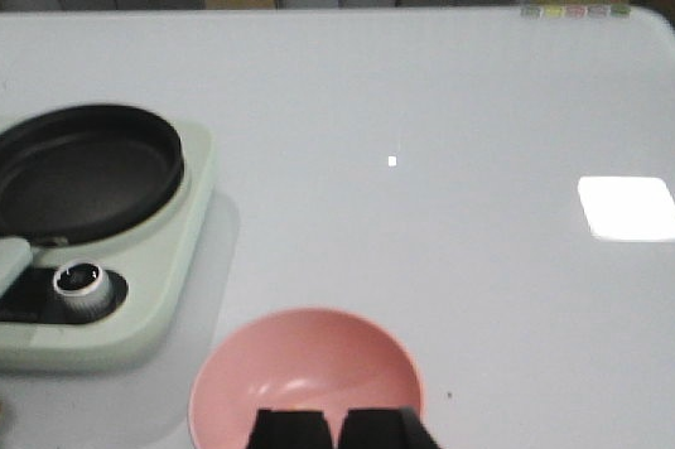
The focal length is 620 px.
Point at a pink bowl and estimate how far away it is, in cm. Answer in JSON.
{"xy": [326, 360], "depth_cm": 41.0}
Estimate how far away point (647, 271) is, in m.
0.49
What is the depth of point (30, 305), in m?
0.41
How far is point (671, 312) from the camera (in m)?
0.46
